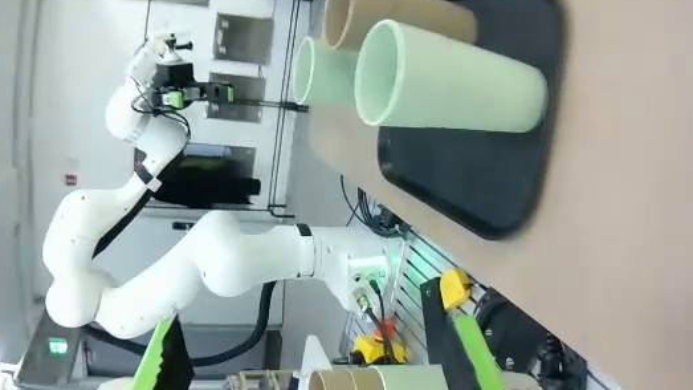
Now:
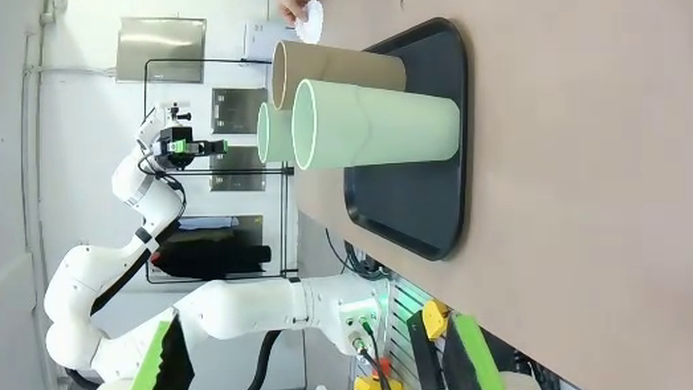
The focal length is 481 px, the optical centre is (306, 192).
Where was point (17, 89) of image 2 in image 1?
[17, 0]
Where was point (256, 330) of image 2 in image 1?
[257, 284]
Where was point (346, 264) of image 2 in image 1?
[356, 213]
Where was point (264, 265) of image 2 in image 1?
[252, 198]
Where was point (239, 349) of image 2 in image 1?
hidden
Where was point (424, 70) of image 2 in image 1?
[501, 29]
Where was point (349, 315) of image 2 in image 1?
[357, 270]
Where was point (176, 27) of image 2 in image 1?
out of view
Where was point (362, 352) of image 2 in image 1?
[367, 310]
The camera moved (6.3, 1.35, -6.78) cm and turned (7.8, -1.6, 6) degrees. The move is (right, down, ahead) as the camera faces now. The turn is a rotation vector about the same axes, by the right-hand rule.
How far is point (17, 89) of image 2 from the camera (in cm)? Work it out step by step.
In image 1: (17, 0)
Lens distortion: too large to triangulate
Estimated depth ≈ 340.1 cm
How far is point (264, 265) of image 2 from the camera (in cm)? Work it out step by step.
In image 1: (252, 198)
Lens distortion: small
Corrected for the turn = (252, 198) rotated by (-7.8, 1.6, -6) degrees = (269, 269)
Disparity in x = 269 − 264 = 5 px, too small to triangulate
Estimated depth ≈ 425.5 cm
